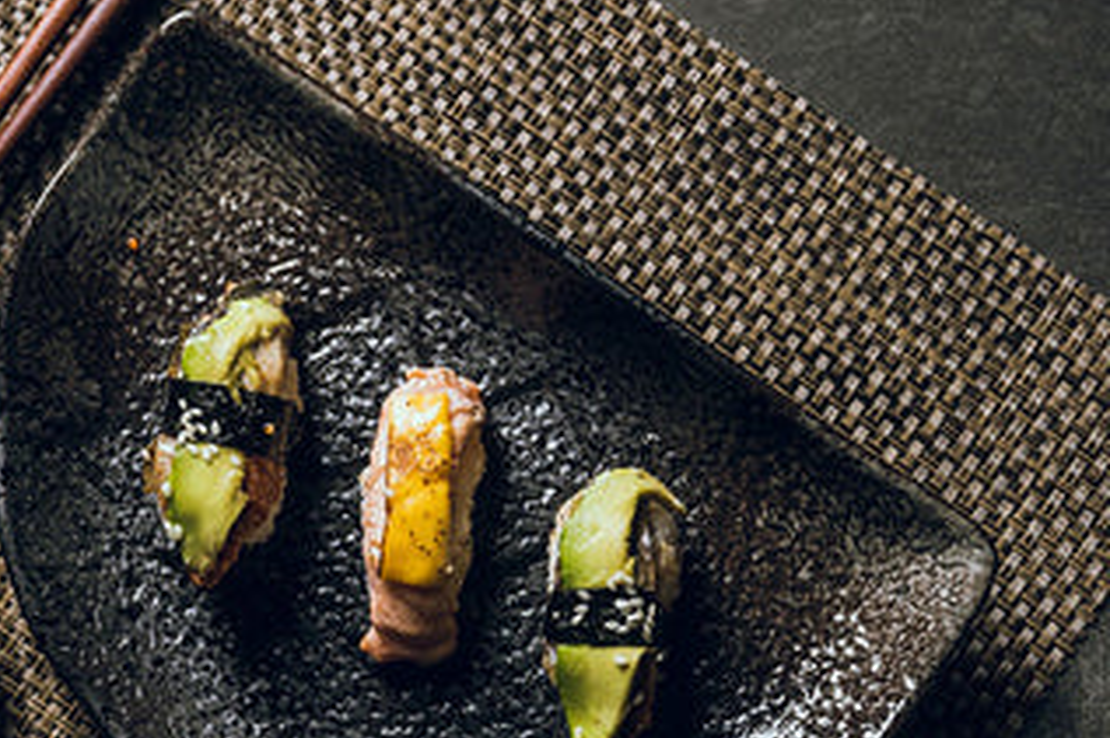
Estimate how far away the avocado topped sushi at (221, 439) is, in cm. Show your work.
Edge pixels: (260, 291), (204, 587)
Physical size ≈ 7.5 cm
Size in the image = √((260 − 204)² + (587 − 291)²) = 301 px
Focal length ≈ 3060 px
Distance from the camera = focal length × physical size / size in the image = 3060 × 7.5 / 301 = 76.2 cm
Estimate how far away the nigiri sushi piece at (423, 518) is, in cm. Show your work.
Edge pixels: (440, 368), (394, 663)
Physical size ≈ 7.4 cm
Size in the image = √((440 − 394)² + (663 − 368)²) = 299 px
Distance from the camera = focal length × physical size / size in the image = 3060 × 7.4 / 299 = 75.7 cm
